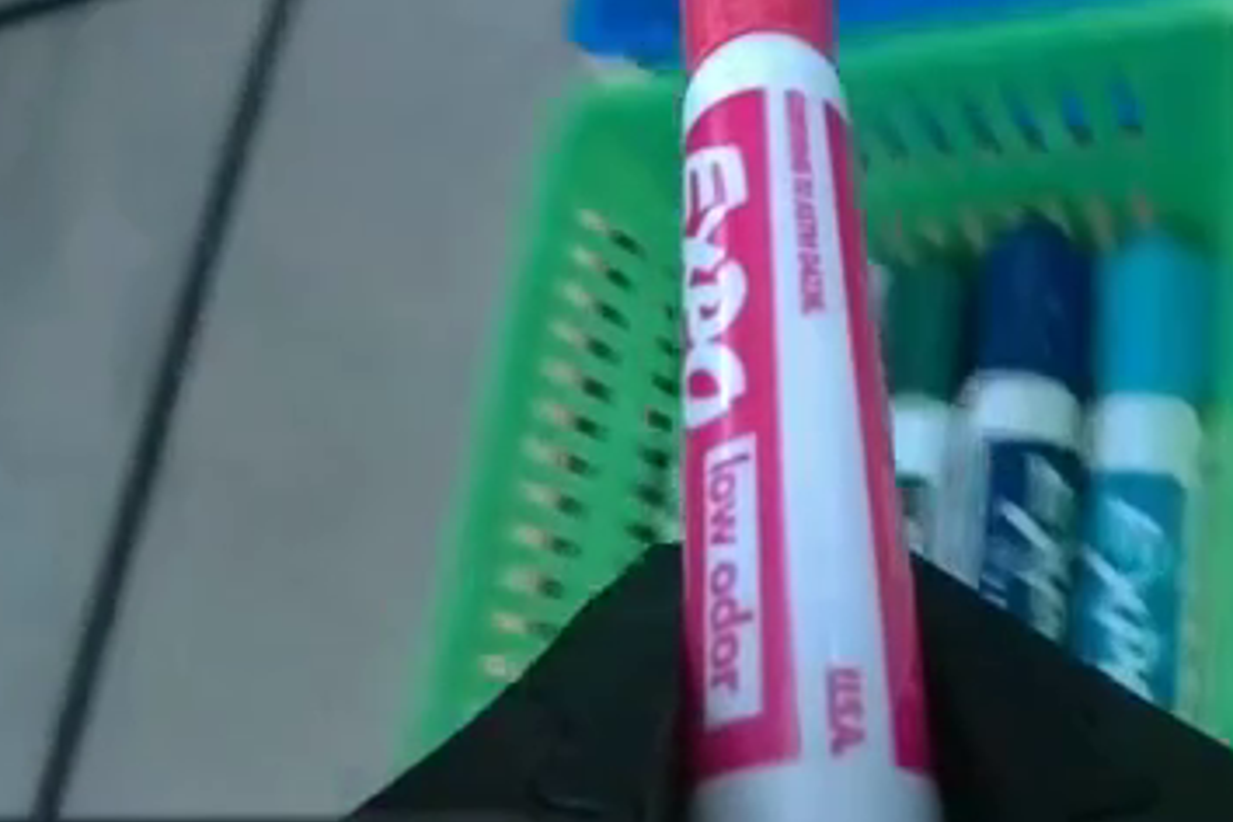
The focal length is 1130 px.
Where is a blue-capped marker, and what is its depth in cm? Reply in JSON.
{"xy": [1154, 280], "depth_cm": 16.9}
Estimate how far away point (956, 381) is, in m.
0.185
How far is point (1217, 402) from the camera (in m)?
0.165
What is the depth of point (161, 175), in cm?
187.3
